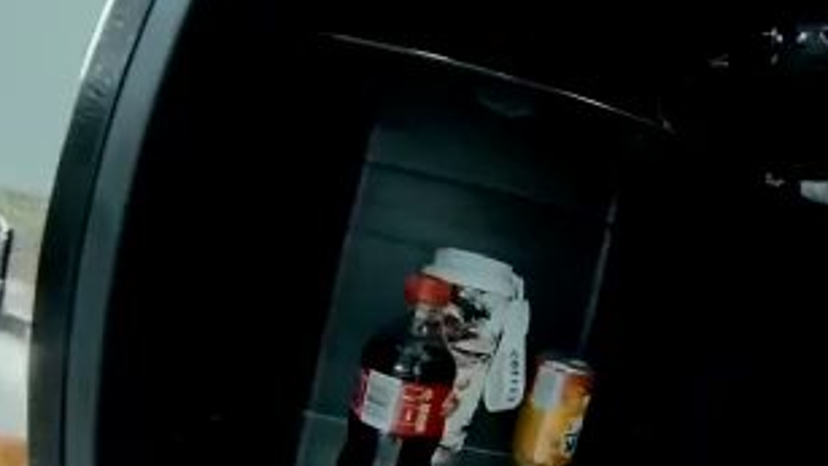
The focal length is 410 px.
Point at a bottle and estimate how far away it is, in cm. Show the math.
Position in the image: (395, 421)
Opposite edges: (359, 377), (449, 397)
Apparent size = √((449 − 359)² + (397 − 377)²) = 92 px
Real size ≈ 5.4 cm
Distance = focal length × real size / apparent size = 410 × 5.4 / 92 = 24.1 cm
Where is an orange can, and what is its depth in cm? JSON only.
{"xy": [551, 418], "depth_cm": 35.9}
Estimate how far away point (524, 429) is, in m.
0.377
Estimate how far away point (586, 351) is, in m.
0.414
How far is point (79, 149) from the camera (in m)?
0.102
